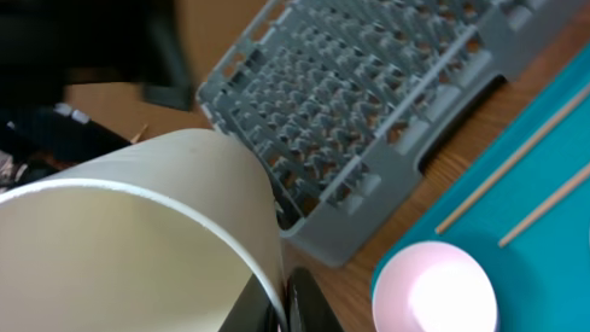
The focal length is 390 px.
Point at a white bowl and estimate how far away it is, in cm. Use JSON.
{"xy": [436, 314], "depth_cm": 37.8}
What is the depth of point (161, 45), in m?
0.200
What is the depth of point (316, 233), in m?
0.464
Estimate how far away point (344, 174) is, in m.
0.442
